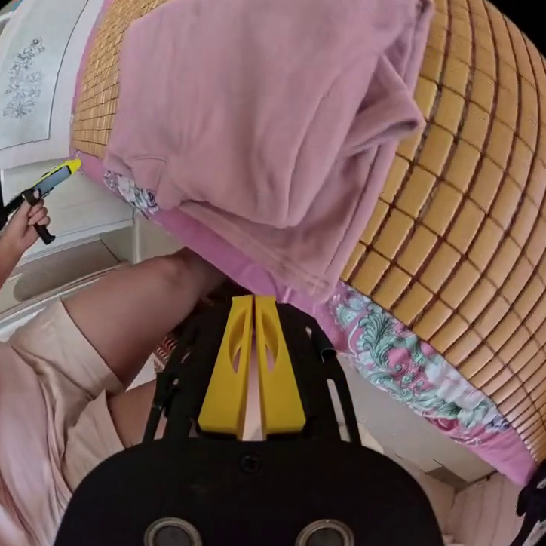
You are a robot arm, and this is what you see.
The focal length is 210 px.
For this image, is the camera closer to pixel 378,146 or not, when compared with pixel 393,262? Answer in JSON. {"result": true}
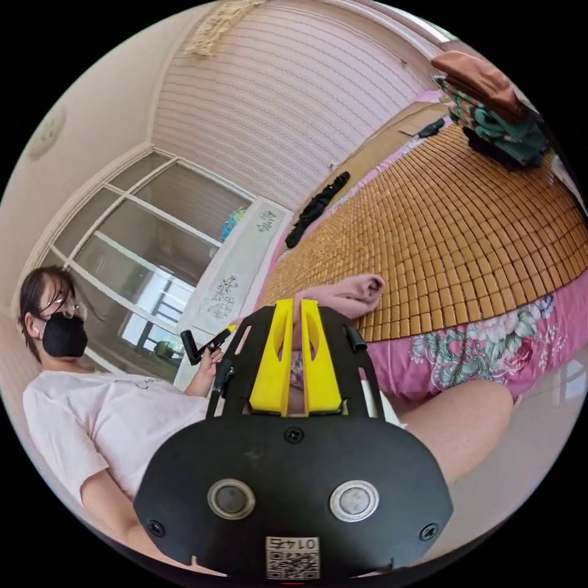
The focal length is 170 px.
For this image, is the camera closer to pixel 397,329 or not, when compared with pixel 209,196? Answer in JSON. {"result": true}
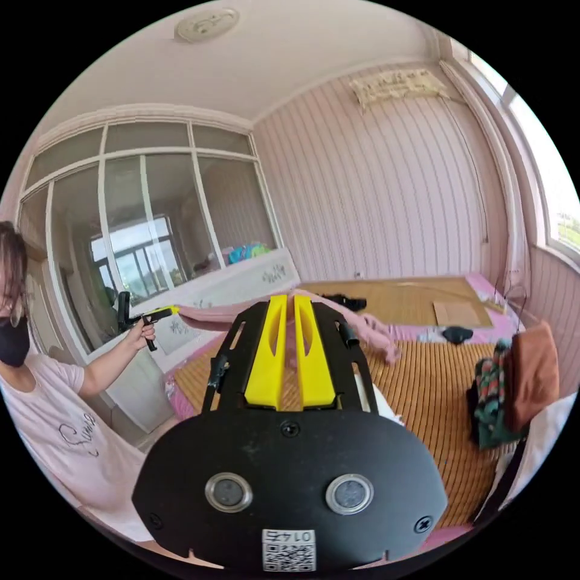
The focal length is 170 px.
For this image, is the camera closer to pixel 402,173 or not, when compared with pixel 351,190? Answer in JSON. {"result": true}
